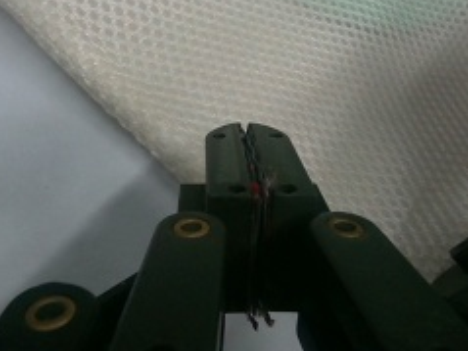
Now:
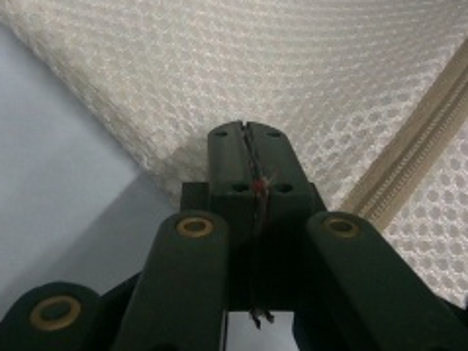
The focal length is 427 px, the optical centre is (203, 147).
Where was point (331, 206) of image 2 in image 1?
hidden
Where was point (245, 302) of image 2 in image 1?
on the gripper
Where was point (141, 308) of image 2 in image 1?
on the gripper
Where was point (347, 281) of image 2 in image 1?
on the gripper
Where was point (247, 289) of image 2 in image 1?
on the gripper
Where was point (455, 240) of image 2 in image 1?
out of view
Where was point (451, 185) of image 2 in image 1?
out of view
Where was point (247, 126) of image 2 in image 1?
on the gripper
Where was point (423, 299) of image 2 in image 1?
on the gripper
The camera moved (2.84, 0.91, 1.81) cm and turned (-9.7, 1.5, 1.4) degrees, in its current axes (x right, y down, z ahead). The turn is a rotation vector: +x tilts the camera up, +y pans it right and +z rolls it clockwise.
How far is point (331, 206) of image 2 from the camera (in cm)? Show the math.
Same point in image 1: hidden, so can't triangulate
Depth by eye: about 9.8 cm
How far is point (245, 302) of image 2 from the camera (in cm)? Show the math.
Same point in image 1: it moves with the camera, so can't triangulate
Depth by eye: about 7.8 cm
